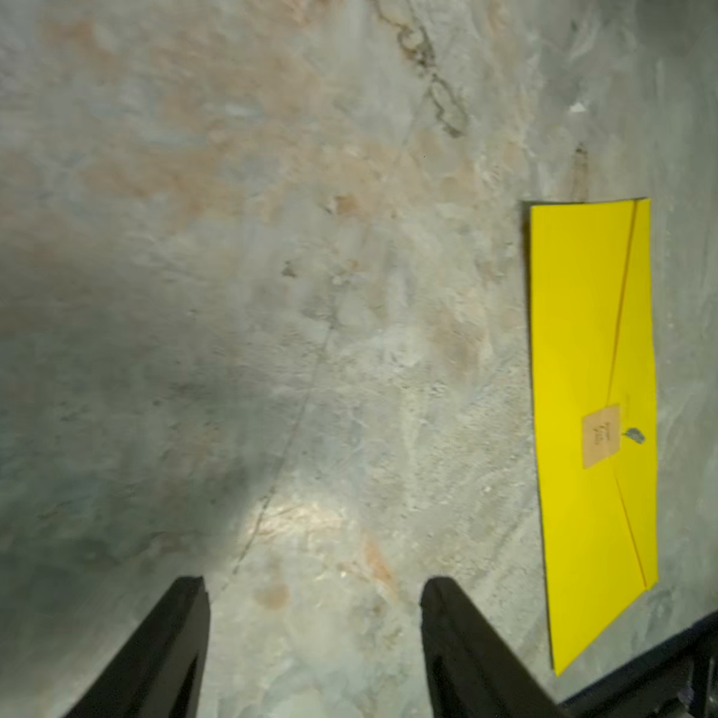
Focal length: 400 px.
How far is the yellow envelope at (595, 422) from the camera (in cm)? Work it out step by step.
Physical size ≈ 22.2 cm
Endpoints: (588, 204), (602, 631)
Size in the image = √((602 - 588)² + (631 - 204)²) = 427 px
Depth = focal length × physical size / size in the image = 400 × 22.2 / 427 = 20.8 cm
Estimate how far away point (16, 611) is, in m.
0.10
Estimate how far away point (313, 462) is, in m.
0.14
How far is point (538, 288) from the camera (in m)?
0.18
